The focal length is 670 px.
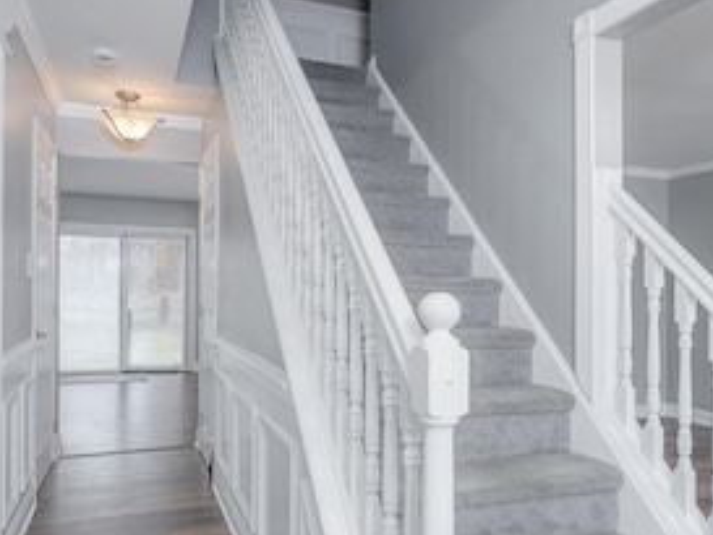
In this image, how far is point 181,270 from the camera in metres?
9.90

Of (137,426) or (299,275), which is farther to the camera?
(137,426)

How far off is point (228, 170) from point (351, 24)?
2.48 meters

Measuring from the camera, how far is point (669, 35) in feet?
10.6

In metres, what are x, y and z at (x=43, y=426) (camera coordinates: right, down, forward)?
(-1.96, 1.02, 4.08)

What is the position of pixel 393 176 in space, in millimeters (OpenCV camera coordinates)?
(182, -416, 3341)

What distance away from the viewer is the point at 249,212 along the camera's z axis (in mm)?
2866

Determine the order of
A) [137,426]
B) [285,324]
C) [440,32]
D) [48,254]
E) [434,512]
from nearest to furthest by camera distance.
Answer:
[434,512] → [285,324] → [440,32] → [48,254] → [137,426]

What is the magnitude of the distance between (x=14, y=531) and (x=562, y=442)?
2.40 m

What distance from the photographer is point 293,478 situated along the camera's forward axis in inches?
77.2

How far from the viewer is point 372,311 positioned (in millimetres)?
1498

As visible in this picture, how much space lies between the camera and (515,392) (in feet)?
7.47

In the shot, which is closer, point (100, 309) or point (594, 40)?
point (594, 40)

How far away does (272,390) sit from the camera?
2.29m

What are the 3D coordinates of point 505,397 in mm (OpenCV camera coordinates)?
(508, 455, 2213)

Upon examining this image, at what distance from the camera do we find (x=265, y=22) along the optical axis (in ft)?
9.46

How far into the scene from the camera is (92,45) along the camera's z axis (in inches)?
139

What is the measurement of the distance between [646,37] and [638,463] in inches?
85.6

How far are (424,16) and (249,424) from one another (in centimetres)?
227

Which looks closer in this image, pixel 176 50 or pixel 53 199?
pixel 176 50

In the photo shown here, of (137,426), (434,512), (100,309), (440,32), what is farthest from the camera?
(100,309)

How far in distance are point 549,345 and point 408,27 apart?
2.15 meters

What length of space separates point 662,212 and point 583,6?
4334 millimetres
